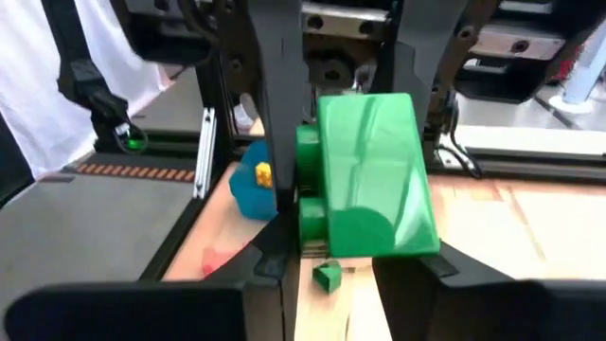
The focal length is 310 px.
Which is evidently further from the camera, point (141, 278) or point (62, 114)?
point (62, 114)

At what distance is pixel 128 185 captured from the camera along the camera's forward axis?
0.540 m

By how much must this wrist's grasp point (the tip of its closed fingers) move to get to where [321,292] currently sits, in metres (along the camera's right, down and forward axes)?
(0.011, 0.123, 0.256)

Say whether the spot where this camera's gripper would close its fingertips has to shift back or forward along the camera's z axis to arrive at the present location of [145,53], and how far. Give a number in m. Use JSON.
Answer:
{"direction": "forward", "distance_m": 0.026}

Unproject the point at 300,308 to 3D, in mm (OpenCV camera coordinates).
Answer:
(-2, 153, 349)

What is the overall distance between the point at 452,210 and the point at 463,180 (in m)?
0.090

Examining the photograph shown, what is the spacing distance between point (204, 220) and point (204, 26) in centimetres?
37.4

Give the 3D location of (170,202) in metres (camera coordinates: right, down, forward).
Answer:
(-0.213, 0.048, 0.499)

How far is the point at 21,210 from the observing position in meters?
0.492

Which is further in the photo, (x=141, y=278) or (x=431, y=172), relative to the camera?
(x=431, y=172)

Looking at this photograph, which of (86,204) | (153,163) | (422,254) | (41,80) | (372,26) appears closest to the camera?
(422,254)

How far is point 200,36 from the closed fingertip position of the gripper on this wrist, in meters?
0.103

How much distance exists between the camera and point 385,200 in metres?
0.066

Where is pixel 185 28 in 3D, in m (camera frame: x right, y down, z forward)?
(-0.053, -0.065, 0.139)

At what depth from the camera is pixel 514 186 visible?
51.7 centimetres

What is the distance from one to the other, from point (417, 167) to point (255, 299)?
0.047 metres

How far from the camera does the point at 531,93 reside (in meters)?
0.143

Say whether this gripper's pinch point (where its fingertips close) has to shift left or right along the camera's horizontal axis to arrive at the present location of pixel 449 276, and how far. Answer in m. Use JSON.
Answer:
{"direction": "right", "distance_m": 0.019}

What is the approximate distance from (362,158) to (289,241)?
0.027 meters

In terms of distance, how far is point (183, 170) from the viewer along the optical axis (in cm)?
56.8

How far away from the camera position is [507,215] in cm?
46.1

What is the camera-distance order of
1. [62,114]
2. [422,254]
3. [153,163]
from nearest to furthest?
[422,254] → [153,163] → [62,114]

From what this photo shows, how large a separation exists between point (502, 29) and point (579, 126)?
3312 mm

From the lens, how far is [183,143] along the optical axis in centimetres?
62.9

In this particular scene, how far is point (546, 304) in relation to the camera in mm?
38

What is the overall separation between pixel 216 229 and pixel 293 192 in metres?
0.379
